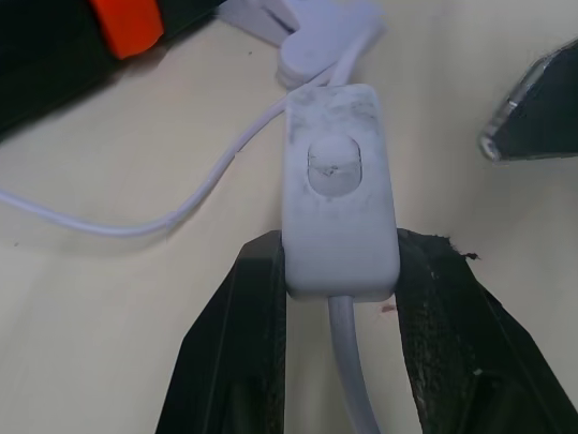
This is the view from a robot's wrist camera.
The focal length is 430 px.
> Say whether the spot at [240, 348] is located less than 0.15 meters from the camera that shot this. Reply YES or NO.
YES
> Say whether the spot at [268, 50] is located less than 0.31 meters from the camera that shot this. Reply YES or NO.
YES
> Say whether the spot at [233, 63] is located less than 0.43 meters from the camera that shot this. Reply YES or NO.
YES
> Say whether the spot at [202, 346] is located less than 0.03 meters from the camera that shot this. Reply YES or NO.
NO
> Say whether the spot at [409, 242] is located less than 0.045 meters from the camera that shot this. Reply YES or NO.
NO
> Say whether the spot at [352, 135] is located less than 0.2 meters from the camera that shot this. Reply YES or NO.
YES
